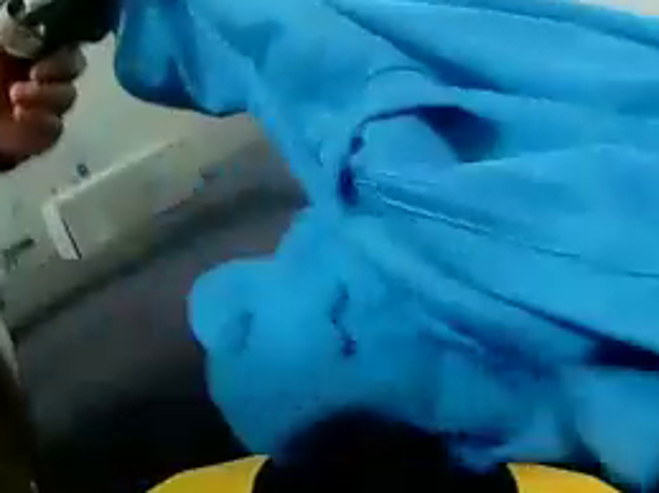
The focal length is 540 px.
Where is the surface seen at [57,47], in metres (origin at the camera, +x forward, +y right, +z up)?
(0.304, -0.182, 0.126)

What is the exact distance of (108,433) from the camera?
0.697 ft

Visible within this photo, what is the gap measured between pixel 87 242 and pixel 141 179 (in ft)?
0.311

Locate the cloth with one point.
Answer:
(601, 219)

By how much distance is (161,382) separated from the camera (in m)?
0.235

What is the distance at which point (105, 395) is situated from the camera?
0.808ft

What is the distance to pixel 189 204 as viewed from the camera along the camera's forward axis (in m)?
0.584

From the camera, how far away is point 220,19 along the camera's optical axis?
24.9 centimetres

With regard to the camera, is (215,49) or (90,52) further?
(90,52)

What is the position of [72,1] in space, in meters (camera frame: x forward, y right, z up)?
(0.281, -0.163, 0.147)

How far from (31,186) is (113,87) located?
0.779 ft

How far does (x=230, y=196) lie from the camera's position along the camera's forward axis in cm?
53.1

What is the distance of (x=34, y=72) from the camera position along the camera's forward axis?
30.7 cm

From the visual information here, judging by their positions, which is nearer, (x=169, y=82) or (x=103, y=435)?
(x=103, y=435)

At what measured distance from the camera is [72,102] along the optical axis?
335 millimetres

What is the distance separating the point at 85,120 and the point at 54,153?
0.273 feet

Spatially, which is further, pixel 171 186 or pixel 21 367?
pixel 171 186

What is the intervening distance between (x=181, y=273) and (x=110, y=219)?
234 mm
